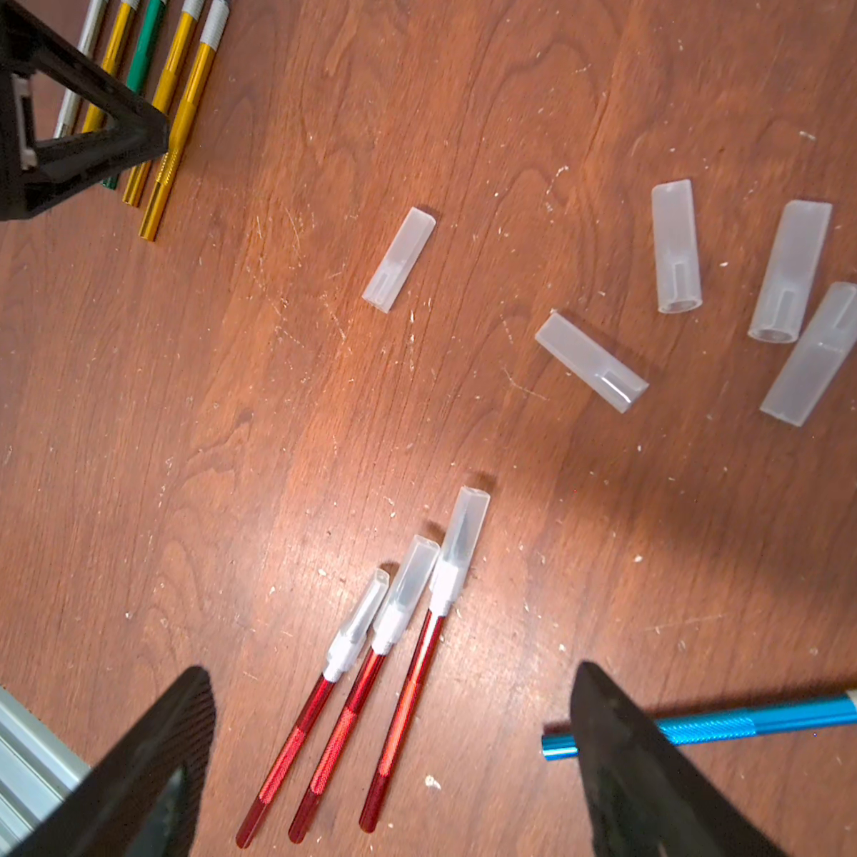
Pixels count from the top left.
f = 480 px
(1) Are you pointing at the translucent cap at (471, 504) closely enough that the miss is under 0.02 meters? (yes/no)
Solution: no
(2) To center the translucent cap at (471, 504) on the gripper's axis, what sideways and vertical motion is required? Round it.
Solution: right: 0.03 meters, down: 0.02 meters
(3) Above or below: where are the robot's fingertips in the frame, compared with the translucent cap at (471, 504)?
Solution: below
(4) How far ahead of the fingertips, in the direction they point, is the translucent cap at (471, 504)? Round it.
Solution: ~0.09 meters
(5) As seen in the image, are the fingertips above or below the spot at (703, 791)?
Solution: above
